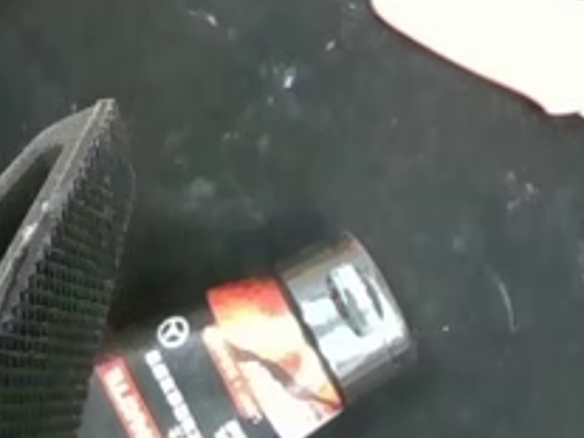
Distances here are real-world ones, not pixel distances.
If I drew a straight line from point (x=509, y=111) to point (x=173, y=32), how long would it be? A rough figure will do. 5 in
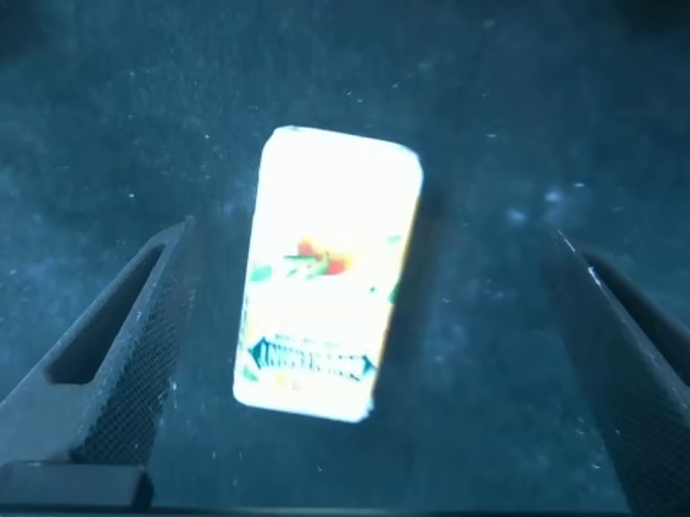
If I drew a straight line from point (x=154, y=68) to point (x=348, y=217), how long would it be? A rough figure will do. 3 in
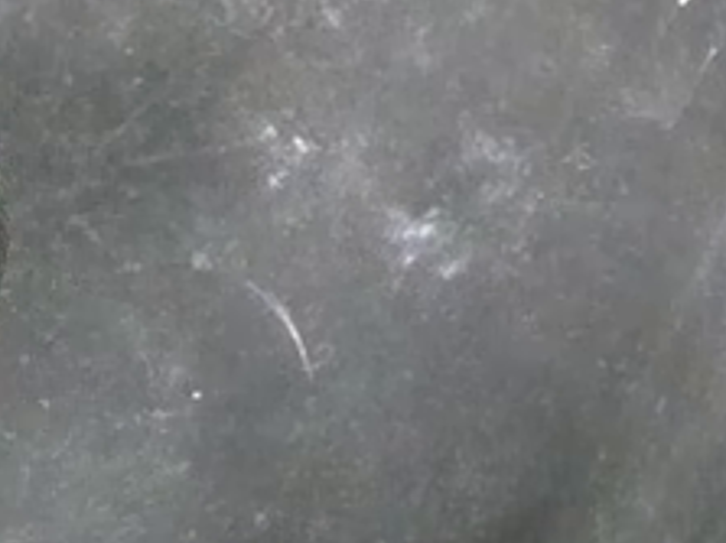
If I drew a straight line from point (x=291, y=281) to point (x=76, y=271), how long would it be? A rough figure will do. 2 in
